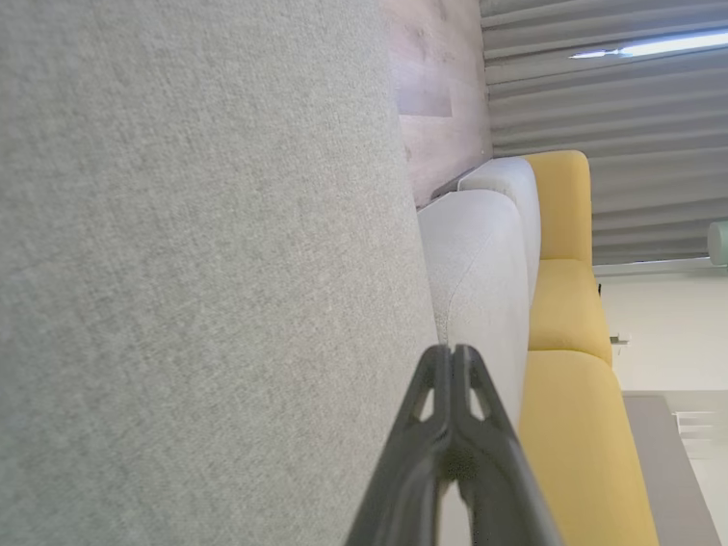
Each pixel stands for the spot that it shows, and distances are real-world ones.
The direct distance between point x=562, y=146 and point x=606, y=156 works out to 32 cm.
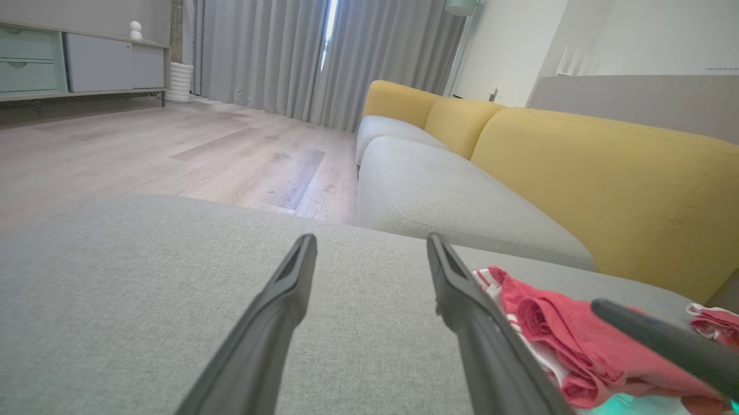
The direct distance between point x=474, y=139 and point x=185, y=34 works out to 310 cm.
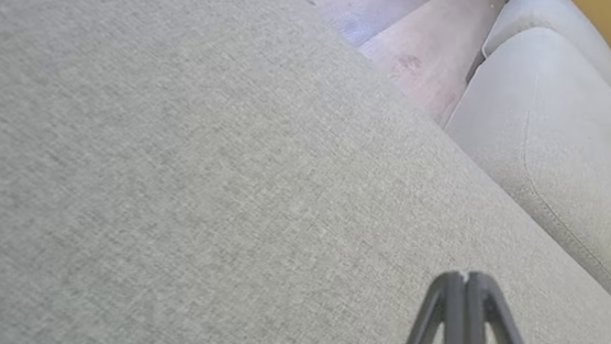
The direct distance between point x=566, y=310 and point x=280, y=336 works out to 21 cm.
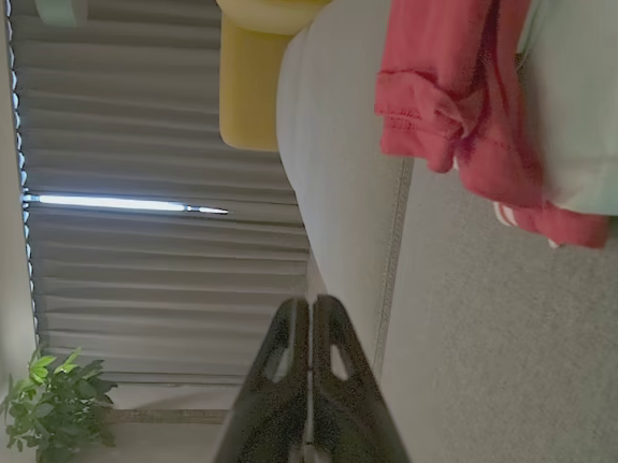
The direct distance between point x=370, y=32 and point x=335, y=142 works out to 16 cm.
